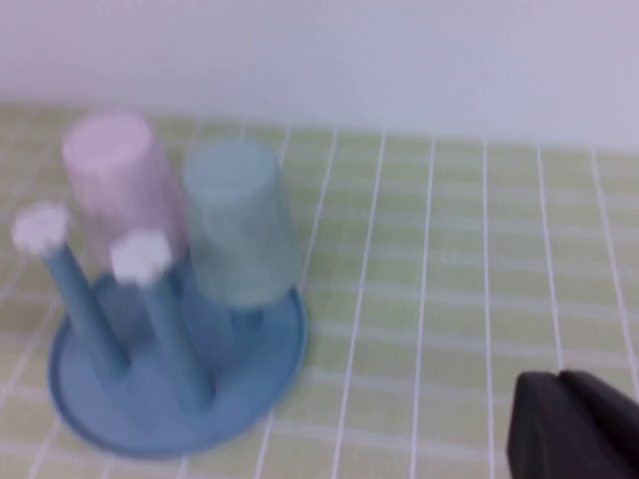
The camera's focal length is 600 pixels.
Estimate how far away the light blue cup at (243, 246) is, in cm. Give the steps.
Actual size ≈ 11.1 cm
Edge pixels: (218, 143), (258, 307)
Size in pixels = √((258 - 218)² + (307 - 143)²) = 169 px
Depth = focal length × actual size / size in pixels = 600 × 11.1 / 169 = 39.4 cm
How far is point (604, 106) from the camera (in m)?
0.557
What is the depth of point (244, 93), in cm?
62.1
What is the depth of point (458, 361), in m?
0.440
